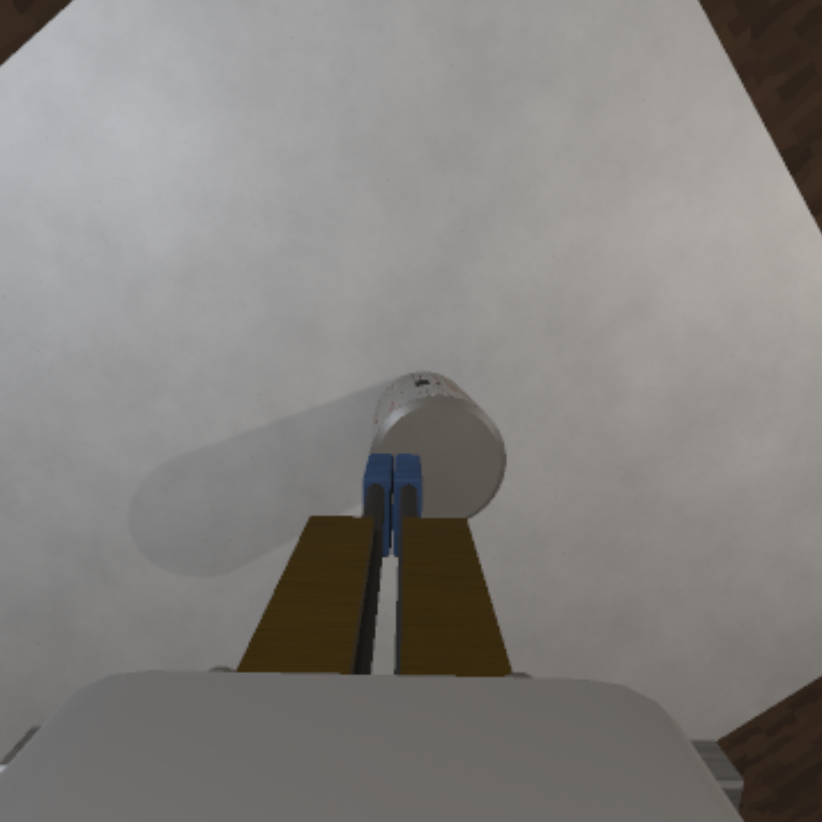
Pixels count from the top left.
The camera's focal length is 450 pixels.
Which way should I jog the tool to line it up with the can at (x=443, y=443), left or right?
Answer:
right
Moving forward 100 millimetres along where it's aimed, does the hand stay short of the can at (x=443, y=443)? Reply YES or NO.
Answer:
NO
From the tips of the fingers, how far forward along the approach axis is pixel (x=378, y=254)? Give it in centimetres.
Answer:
17.7 centimetres
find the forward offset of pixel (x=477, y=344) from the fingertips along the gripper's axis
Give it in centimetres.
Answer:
18.0 centimetres
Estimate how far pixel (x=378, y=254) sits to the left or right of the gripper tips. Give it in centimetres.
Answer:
1.5 centimetres left
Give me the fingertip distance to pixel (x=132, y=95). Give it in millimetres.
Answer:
322 millimetres
